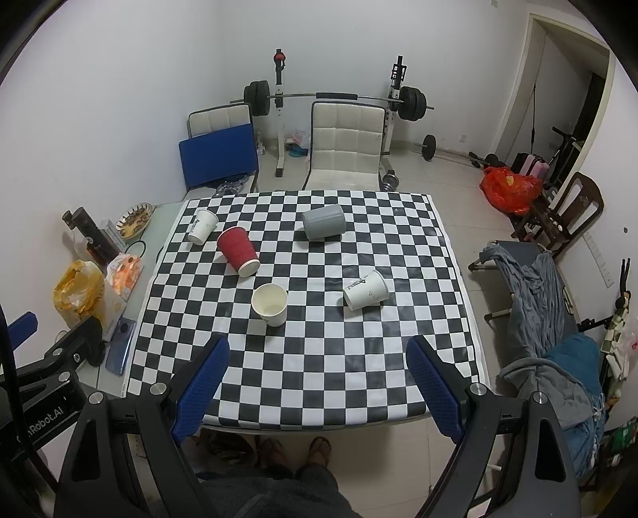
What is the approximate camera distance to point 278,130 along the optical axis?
6.625 ft

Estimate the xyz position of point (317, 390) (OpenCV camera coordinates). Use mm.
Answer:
(0, 249, 471)

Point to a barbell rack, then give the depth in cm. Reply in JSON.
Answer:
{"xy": [334, 95], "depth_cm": 162.1}

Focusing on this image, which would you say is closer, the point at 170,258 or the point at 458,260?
the point at 170,258

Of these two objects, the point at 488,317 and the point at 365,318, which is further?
the point at 488,317

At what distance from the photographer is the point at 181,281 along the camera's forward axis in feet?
2.00

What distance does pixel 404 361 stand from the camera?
502mm

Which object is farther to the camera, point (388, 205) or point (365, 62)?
point (365, 62)

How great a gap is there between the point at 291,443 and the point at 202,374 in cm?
119.1

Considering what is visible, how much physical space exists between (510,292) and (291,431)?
136.1 centimetres

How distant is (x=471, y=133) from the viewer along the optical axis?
7.029 ft

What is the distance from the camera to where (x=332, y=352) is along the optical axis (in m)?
0.52

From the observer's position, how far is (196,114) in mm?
1134

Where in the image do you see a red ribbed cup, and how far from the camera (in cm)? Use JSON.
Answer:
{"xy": [238, 252], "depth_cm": 58.1}

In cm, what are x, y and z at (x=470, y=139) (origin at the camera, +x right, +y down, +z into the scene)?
(183.8, -158.0, 221.5)

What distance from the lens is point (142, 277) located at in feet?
2.02

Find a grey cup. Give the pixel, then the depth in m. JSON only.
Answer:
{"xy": [323, 222], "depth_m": 0.636}

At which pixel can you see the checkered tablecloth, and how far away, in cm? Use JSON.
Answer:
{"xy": [319, 379], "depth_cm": 48.5}

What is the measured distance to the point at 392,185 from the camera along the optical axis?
1.88m

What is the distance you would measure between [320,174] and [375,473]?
1.65 metres

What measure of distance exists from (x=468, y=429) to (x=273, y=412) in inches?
18.69
